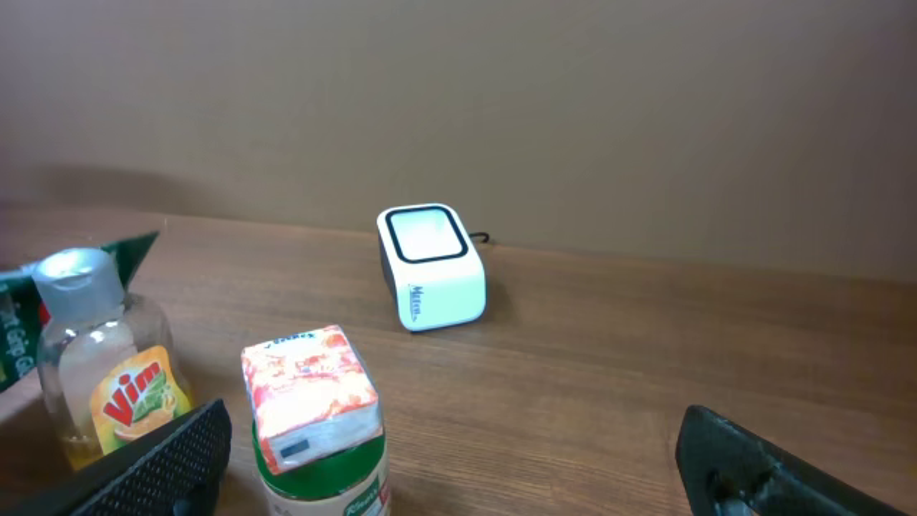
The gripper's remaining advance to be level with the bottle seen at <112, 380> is 0.110 m.
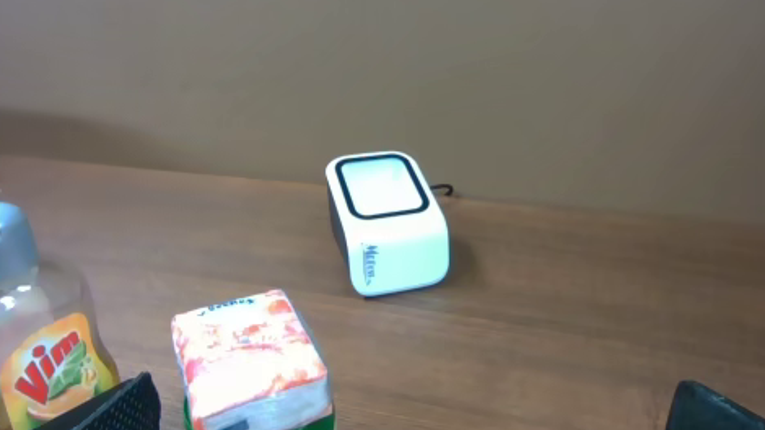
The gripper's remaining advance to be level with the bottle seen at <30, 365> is 0.109 m.
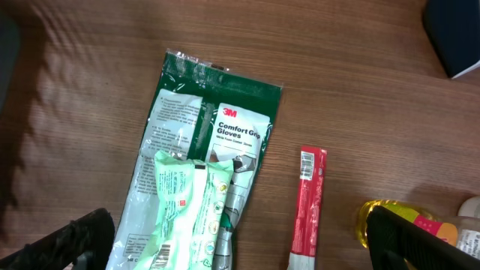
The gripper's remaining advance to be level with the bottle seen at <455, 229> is 0.091 m.
